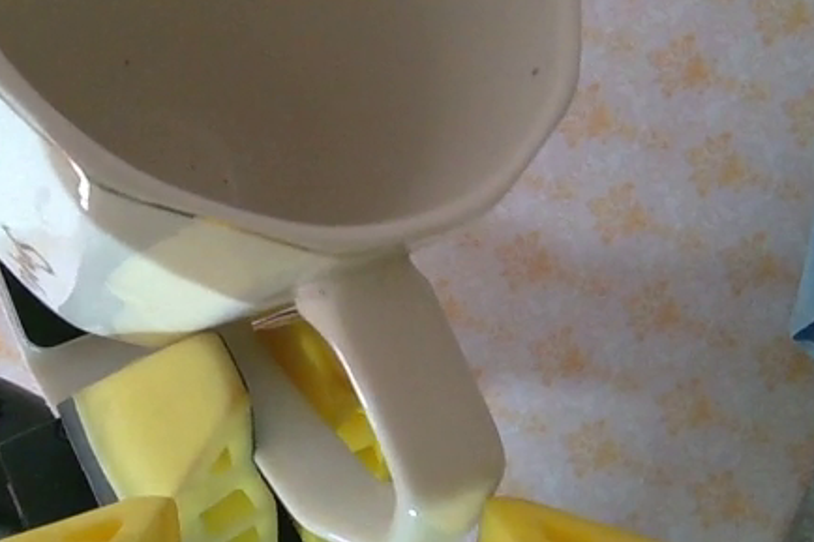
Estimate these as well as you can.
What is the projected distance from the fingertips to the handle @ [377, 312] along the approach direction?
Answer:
Approx. 0.3 inches.
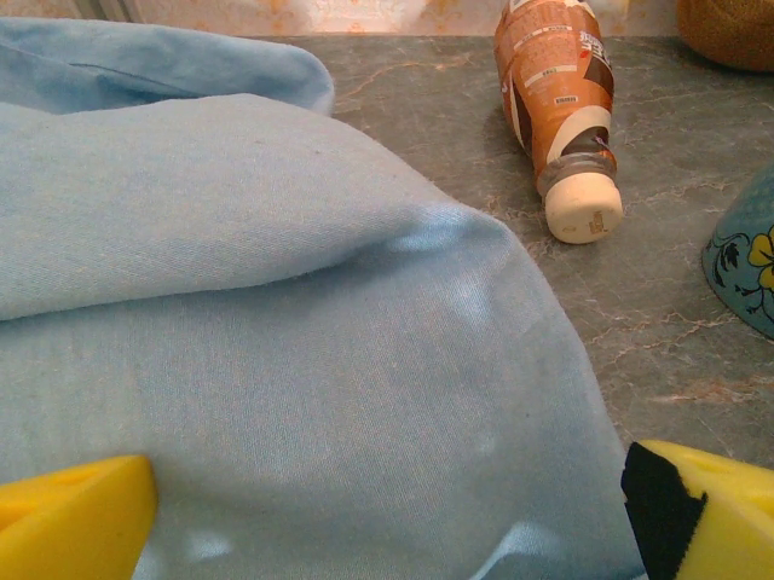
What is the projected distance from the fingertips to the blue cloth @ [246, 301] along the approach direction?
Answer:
Approx. 0.8 inches.
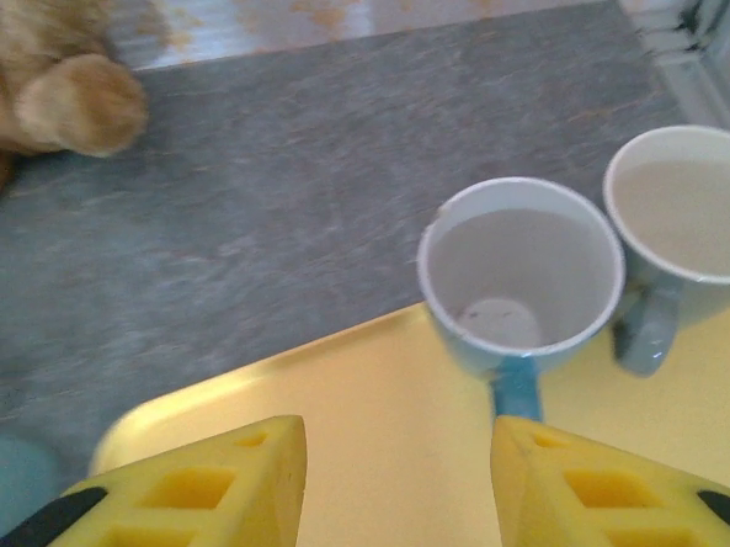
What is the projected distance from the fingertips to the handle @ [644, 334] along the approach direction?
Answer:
Approx. 3.7 inches.
